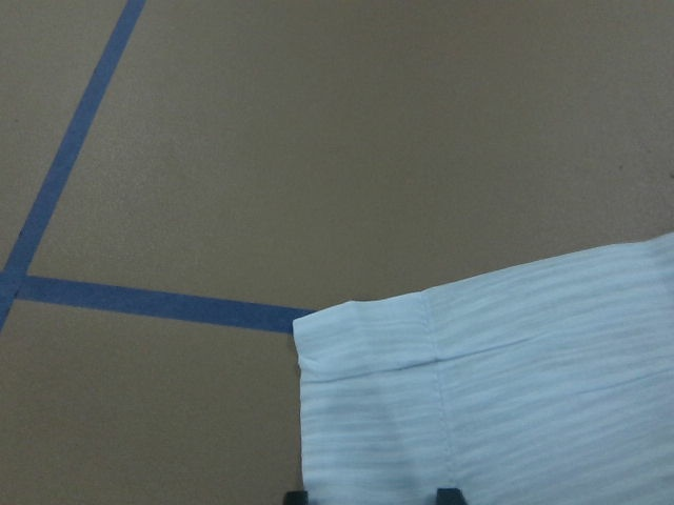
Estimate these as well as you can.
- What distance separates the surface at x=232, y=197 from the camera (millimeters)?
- approximately 208 millimeters
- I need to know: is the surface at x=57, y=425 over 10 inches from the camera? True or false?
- false
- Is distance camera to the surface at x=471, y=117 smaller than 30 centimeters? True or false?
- true
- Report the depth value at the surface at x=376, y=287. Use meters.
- approximately 0.188 meters
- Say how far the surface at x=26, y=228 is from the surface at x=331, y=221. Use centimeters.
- approximately 12.8 centimeters
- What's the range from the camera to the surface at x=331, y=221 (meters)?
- approximately 0.201 meters
